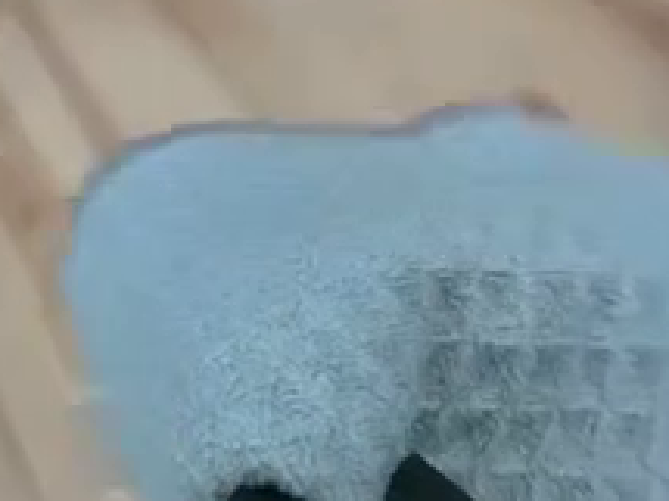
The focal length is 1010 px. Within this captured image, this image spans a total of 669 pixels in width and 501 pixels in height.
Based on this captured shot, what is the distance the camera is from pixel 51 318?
46.1 centimetres

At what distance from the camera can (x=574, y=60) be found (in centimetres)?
33.7

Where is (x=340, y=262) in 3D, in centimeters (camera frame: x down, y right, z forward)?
(0.1, 0.0, 10.9)

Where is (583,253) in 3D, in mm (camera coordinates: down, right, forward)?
(1, 29, 122)

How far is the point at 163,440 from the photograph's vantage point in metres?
0.099

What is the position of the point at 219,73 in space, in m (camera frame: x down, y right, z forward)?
(-0.076, -0.050, 0.441)

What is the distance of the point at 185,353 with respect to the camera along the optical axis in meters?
0.101

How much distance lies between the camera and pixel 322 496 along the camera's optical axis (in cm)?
8.9

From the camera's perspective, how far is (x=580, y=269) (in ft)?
0.398

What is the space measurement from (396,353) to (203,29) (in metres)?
0.375

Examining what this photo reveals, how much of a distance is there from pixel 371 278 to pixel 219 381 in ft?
0.069

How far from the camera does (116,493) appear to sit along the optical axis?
40.1 centimetres

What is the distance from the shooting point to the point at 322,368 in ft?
0.324

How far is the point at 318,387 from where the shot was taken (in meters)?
0.097
